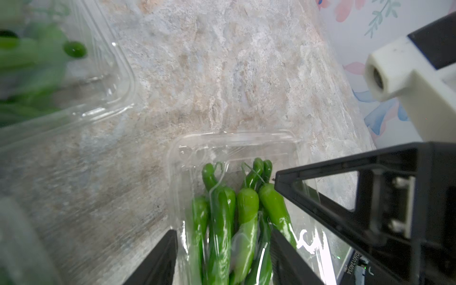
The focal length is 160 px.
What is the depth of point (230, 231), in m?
0.129
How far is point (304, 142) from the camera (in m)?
0.251
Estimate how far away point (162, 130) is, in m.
0.149
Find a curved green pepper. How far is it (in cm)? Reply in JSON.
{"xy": [247, 196], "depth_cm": 14.2}
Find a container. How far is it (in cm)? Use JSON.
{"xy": [67, 79], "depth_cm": 12.0}
